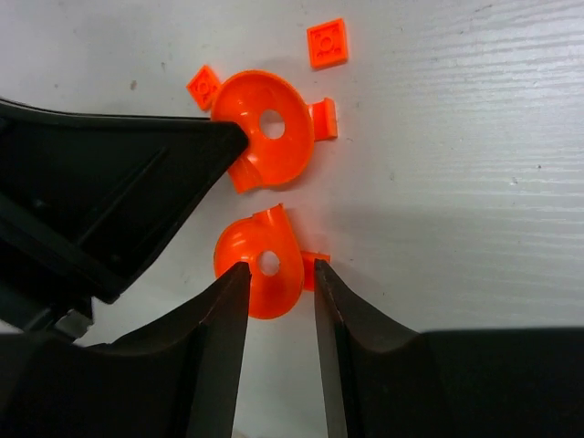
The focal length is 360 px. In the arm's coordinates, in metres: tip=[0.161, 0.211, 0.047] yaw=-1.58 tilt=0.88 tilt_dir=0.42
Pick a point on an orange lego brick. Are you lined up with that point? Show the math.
Orange lego brick: at (323, 109)
Spot straight below the gripper: (294, 262)
Gap right in the picture ≈ 0.012 m
Gap up in the picture ≈ 0.065 m
Picture right, in the arm's axes = (cos(yaw), sin(yaw)) = (cos(-1.58), sin(-1.58)) = (-0.009, -1.000)
Picture up, in the arm's axes = (-sin(yaw), cos(yaw)) = (1.000, -0.009)
Move = gap right × picture right + gap up × picture up = 0.012 × (-0.009, -1.000) + 0.065 × (1.000, -0.009) = (0.065, -0.013) m
Target = tip + move = (0.161, 0.211) + (0.065, -0.013) = (0.226, 0.198) m
Length of the move = √(0.065² + (-0.013)²) = 0.066 m
Lined up (within 0.02 m)? 0.066 ≥ 0.02, so no
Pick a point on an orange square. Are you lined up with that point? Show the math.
Orange square: at (327, 38)
Spot straight below the gripper: (294, 262)
Gap right in the picture ≈ 0.014 m
Gap up in the picture ≈ 0.095 m
Picture right, in the arm's axes = (cos(yaw), sin(yaw)) = (cos(-1.58), sin(-1.58)) = (-0.009, -1.000)
Picture up, in the arm's axes = (-sin(yaw), cos(yaw)) = (1.000, -0.009)
Move = gap right × picture right + gap up × picture up = 0.014 × (-0.009, -1.000) + 0.095 × (1.000, -0.009) = (0.095, -0.015) m
Target = tip + move = (0.161, 0.211) + (0.095, -0.015) = (0.256, 0.196) m
Length of the move = √(0.095² + (-0.015)²) = 0.096 m
Lined up (within 0.02 m)? 0.096 ≥ 0.02, so no
